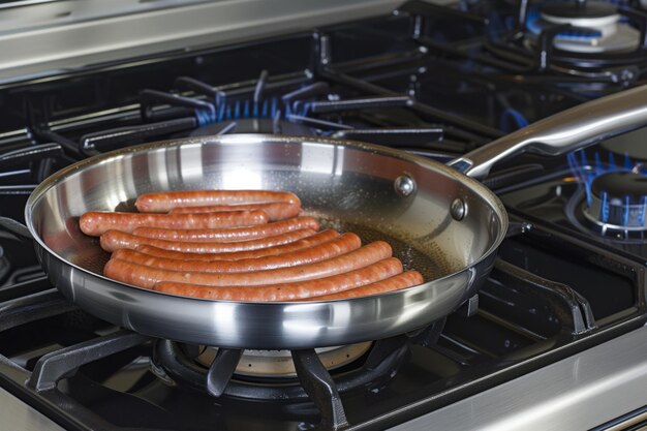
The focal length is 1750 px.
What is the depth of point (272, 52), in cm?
146.0
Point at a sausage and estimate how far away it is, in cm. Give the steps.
Position in the image: (252, 276)
Endpoints: (108, 276), (389, 255)
Apparent span = √((389 − 108)² + (276 − 255)²) = 282 px
Physical span ≈ 16.3 cm
Depth = focal length × physical span / apparent span = 1750 × 16.3 / 282 = 101.2 cm
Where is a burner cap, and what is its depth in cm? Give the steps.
Position in the image: (284, 360)
Endpoints: (199, 362), (367, 349)
Apparent span = √((367 − 199)² + (362 − 349)²) = 169 px
Physical span ≈ 9.7 cm
Depth = focal length × physical span / apparent span = 1750 × 9.7 / 169 = 100.4 cm
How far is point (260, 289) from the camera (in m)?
0.988
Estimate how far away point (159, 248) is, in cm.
105.6
